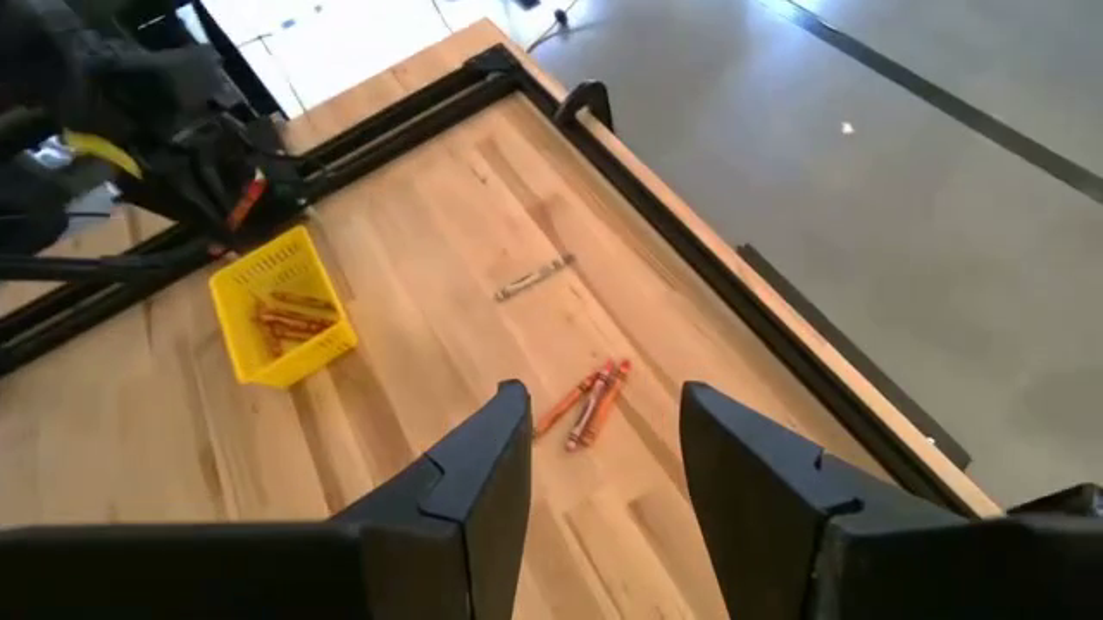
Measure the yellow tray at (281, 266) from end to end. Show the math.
Real size ≈ 12.1 cm
Edges: (224, 339), (332, 287)
Size in pixels = √((332 - 224)² + (339 - 287)²) = 120 px
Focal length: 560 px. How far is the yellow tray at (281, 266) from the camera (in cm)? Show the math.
Distance = focal length · real size / size in pixels = 560 · 12.1 / 120 = 56.5 cm
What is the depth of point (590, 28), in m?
2.227
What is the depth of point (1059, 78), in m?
1.687
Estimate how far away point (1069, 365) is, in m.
1.272
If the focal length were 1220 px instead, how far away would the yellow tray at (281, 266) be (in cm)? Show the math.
Distance = focal length · real size / size in pixels = 1220 · 12.1 / 120 = 123.0 cm
